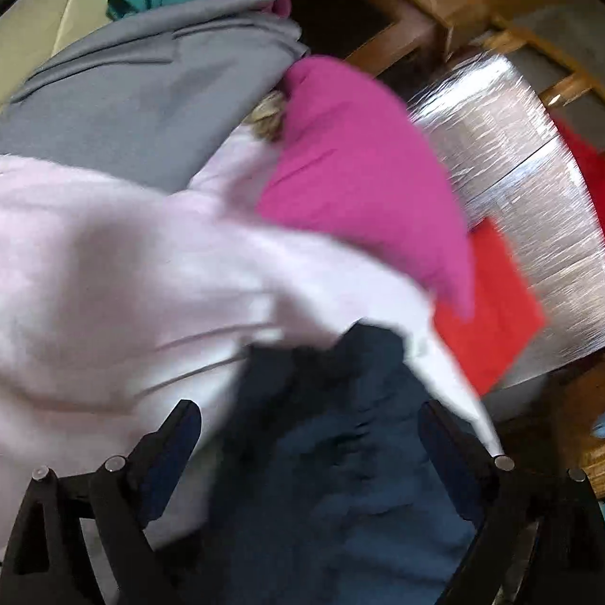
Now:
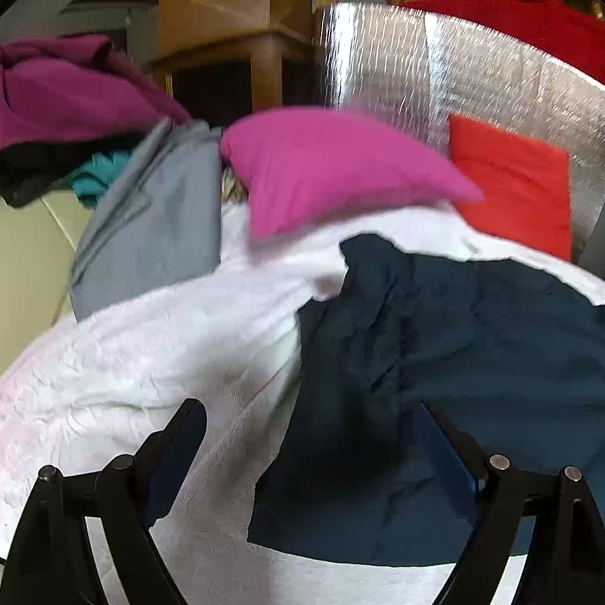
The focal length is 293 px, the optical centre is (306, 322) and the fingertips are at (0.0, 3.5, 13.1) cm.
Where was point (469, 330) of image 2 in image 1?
[413, 487]
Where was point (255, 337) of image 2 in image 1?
[175, 341]
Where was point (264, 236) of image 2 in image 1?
[265, 215]
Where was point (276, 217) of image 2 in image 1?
[299, 205]
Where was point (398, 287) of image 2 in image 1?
[382, 406]
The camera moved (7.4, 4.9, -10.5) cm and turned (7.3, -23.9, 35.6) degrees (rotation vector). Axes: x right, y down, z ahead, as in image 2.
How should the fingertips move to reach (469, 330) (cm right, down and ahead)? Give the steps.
Same point in image 1: (413, 487)
Lens distortion: too large to triangulate
Depth by eye ≈ 22.0 cm
Right of the camera ≈ 13.8 cm
Down from the camera ≈ 0.7 cm
Offset = (right, down, depth) − fingertips = (13.8, 0.7, 22.0) − (0.0, 3.5, 13.1) = (13.8, -2.8, 8.9) cm
Between the fingers? no
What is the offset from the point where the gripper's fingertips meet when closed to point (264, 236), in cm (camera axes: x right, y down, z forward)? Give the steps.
Same point in image 1: (265, 215)
Lens distortion: small
Corrected for the turn = (265, 215) rotated by (-7.3, 23.9, -35.6) degrees = (339, 260)
Disparity in x = 339 − 264 = 75 px
Pixels from centre = 339 − 306 = 33 px
Depth = (focal length × move right − pixels from centre × move ahead) ÷ disparity = (293 × 7.4 − 33 × (-10.5)) ÷ 75 = (2168.2 − (-346.5)) ÷ 75 = 2514.7 ÷ 75 = 33.5 cm
Right of the camera ≈ -5.0 cm
Down from the camera ≈ -10.2 cm
Offset = (right, down, depth) − fingertips = (-5.0, -10.2, 33.5) − (0.0, 3.5, 13.1) = (-5.0, -13.7, 20.4) cm
Between the fingers? no
